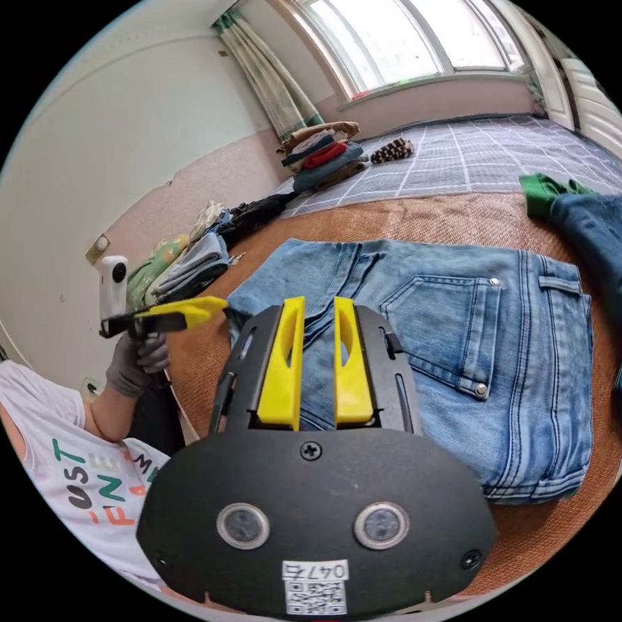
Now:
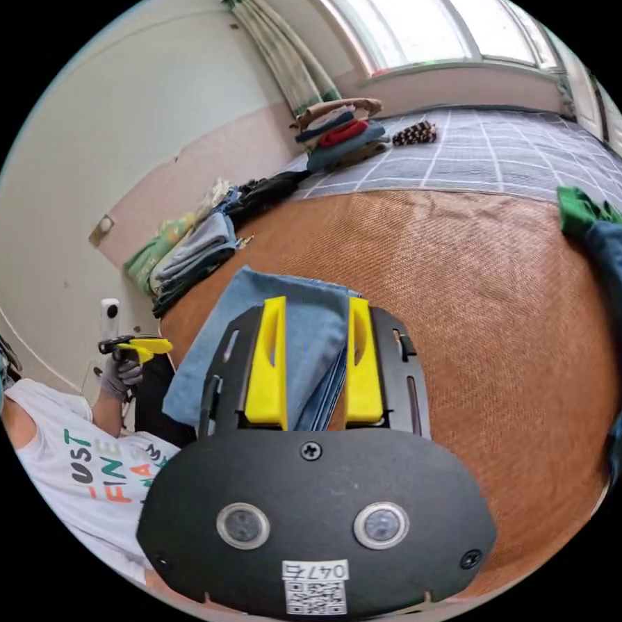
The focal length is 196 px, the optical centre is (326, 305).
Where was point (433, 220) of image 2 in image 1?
[405, 222]
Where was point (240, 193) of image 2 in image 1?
[231, 215]
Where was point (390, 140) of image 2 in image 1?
[368, 159]
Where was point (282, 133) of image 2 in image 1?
[270, 158]
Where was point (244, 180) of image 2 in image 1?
[235, 204]
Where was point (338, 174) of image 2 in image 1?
[322, 193]
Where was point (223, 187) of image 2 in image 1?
[216, 210]
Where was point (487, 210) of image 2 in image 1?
[454, 208]
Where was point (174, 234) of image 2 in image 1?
[169, 254]
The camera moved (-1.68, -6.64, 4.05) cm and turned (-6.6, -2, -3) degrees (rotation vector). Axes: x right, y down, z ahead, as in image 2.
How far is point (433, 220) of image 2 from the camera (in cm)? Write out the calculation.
In image 1: (405, 222)
Lens distortion: too large to triangulate
Depth by eye ≈ 46.6 cm
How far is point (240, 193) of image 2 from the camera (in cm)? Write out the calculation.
In image 1: (231, 215)
Lens distortion: too large to triangulate
Depth by eye ≈ 130.2 cm
